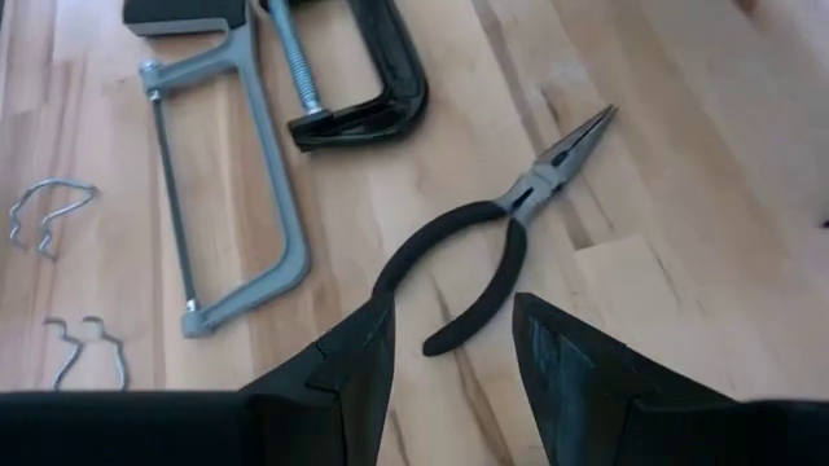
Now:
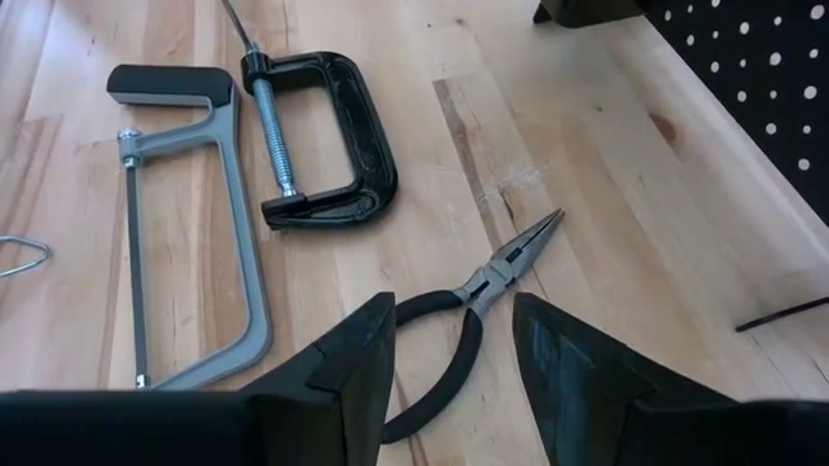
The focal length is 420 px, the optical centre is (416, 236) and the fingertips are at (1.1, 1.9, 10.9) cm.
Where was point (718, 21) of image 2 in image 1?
out of view
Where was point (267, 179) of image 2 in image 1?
[292, 100]
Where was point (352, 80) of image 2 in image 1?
out of view
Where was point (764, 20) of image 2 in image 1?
out of view
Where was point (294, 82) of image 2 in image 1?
out of view
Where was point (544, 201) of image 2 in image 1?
[593, 98]
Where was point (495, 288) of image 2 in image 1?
[540, 194]
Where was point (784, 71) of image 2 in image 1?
out of view
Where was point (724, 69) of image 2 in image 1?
out of view
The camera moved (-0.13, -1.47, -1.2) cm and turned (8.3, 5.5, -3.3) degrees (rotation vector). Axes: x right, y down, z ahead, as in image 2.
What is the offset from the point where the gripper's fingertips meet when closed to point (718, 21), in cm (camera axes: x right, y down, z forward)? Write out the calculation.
Match in image 1: out of view, so can't triangulate
Estimated depth ≈ 24.0 cm
Right of the camera ≈ 17.5 cm
Down from the camera ≈ -12.5 cm
From the fingertips = (right, down, depth) - fingertips = (17.5, -12.5, 24.0) - (1.1, 1.9, 10.9) = (16.4, -14.4, 13.1) cm
Is that point where the fingertips would close? no
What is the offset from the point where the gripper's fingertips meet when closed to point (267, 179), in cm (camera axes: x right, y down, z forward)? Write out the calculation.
Match in image 1: (292, 100)
Lens distortion: small
Corrected for the turn = (292, 100) rotated by (-8.3, -5.5, 3.3) degrees = (259, 153)
Parallax in y = 153 - 179 = -26 px
Pixels from centre = 153 - 236 = -83 px
Depth = (focal length · move down - pixels from centre · move ahead) / parallax = (420 · (-1.47) - (-83) · (-1.2)) / (-26) = (-617.4 - 99.6) / (-26) = -717 / (-26) = 27.6 cm
Right of the camera = (x - centre x) · depth / focal length = (267 - 416) · 27.6 / 420 = -9.8 cm
Down from the camera = (y - centre y) · depth / focal length = (179 - 236) · 27.6 / 420 = -3.7 cm
From the fingertips = (right, down, depth) - fingertips = (-9.8, -3.7, 27.6) - (1.1, 1.9, 10.9) = (-10.9, -5.6, 16.7) cm
Is that point where the fingertips would close? no
